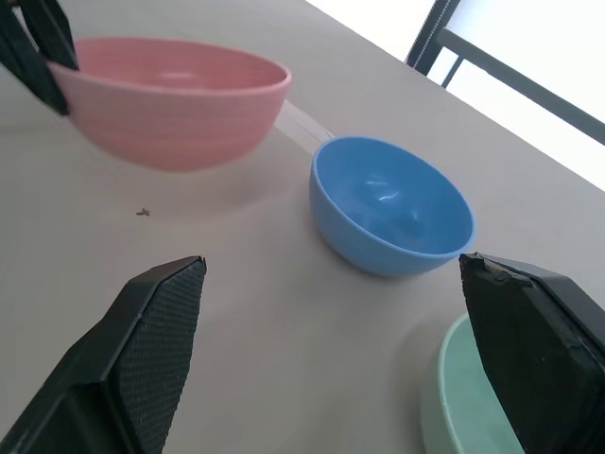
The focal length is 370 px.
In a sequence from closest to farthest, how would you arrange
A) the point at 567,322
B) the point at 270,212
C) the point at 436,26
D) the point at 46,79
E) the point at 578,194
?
the point at 567,322 < the point at 46,79 < the point at 270,212 < the point at 578,194 < the point at 436,26

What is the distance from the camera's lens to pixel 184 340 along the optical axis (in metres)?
0.085

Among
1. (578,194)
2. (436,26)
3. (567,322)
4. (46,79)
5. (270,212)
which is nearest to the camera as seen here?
(567,322)

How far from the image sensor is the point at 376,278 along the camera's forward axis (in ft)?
0.945

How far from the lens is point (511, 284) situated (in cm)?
7.4

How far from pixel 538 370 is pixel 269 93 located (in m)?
0.191

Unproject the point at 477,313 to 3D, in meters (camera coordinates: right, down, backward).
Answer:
(0.043, 0.021, -0.089)

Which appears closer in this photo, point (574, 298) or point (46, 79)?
point (574, 298)

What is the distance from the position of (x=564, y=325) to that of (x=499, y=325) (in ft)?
0.054

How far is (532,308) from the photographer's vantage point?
0.068m

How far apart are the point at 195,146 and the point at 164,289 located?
0.151 meters

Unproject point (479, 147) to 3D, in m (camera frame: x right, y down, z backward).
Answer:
(0.269, -0.118, -0.548)

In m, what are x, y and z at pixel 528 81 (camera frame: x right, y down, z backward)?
(0.484, -0.304, -0.772)

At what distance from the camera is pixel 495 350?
8.1 cm

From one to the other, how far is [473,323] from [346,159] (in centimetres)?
22.4

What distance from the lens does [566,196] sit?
525mm

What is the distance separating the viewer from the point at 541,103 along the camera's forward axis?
77.1 centimetres

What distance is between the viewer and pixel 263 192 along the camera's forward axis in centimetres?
31.8

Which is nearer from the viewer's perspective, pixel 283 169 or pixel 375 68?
pixel 283 169

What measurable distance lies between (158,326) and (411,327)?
8.92 inches

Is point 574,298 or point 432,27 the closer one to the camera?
point 574,298

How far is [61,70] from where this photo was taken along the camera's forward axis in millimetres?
174

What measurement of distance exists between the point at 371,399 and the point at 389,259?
84 millimetres
